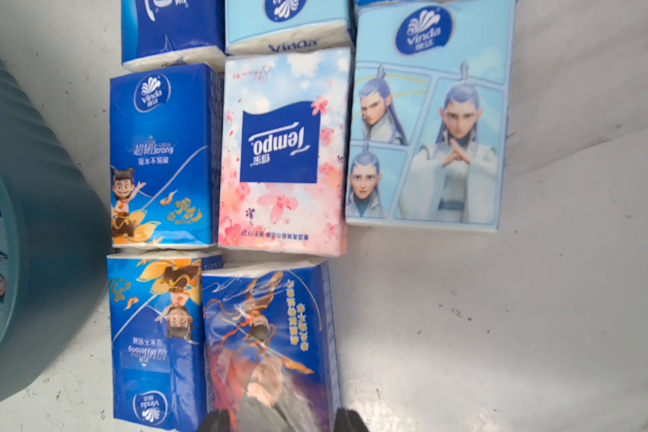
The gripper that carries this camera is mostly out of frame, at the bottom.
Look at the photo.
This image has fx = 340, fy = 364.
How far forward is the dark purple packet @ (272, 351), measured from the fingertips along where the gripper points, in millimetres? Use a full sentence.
Projected onto the approach axis, the distance from the fingertips to the dark purple packet @ (272, 351) comes to 40mm.
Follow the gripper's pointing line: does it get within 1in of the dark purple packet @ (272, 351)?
yes
